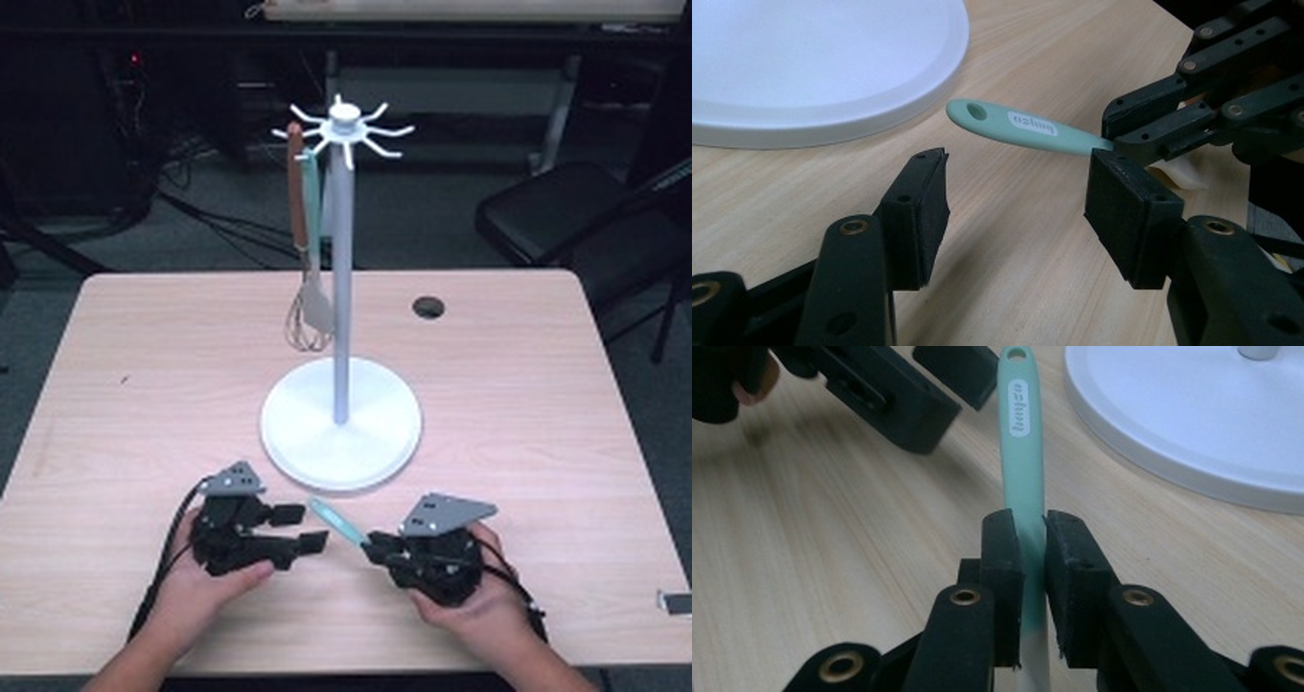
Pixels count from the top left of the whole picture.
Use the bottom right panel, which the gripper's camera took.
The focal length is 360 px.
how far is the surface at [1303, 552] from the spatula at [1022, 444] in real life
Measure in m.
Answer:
about 0.123 m
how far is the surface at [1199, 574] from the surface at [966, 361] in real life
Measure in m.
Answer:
about 0.127 m
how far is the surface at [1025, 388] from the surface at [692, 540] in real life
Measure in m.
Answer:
about 0.171 m
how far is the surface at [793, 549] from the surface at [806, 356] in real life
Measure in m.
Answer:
about 0.089 m
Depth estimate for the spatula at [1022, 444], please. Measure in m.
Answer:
about 0.101 m
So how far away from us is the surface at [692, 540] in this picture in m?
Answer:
about 0.170 m
